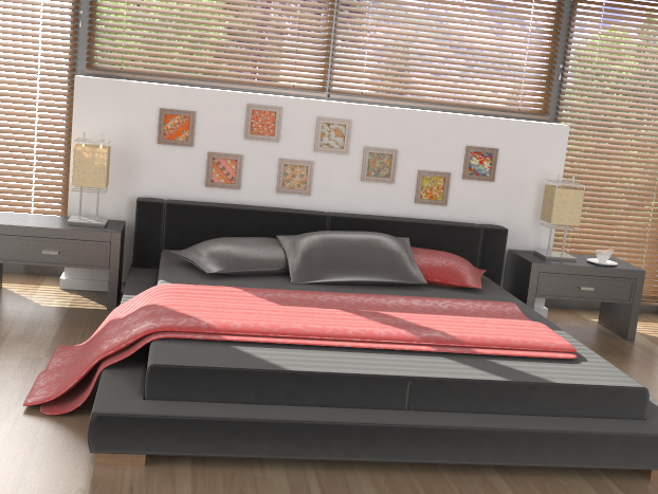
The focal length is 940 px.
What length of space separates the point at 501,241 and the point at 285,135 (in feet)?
4.65

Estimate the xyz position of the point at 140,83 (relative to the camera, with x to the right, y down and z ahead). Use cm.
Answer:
(-105, -91, 523)

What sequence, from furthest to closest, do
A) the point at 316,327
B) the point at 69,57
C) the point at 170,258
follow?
the point at 69,57, the point at 170,258, the point at 316,327

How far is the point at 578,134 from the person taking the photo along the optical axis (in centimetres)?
602

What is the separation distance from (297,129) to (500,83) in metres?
1.37

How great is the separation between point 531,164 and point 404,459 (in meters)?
2.89

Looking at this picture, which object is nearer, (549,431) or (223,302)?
(549,431)

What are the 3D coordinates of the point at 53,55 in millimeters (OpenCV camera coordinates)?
(-1578, -1097, 5398)

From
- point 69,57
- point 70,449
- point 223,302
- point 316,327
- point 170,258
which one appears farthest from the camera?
point 69,57

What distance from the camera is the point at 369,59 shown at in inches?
223

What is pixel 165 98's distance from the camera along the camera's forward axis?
17.3ft

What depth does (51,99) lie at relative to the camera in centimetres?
544

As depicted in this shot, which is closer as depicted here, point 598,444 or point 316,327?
point 598,444

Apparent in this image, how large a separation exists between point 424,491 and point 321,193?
2650mm

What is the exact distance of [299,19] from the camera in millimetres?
5582

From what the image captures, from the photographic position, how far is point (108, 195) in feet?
17.4

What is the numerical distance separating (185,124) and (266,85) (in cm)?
59

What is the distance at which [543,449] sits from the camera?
3288 mm

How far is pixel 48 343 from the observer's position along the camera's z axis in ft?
14.2

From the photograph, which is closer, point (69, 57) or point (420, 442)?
point (420, 442)

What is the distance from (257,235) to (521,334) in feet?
6.24

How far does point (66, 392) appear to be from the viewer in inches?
144

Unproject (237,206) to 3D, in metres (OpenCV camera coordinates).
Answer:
(-0.51, -0.23, 5.28)
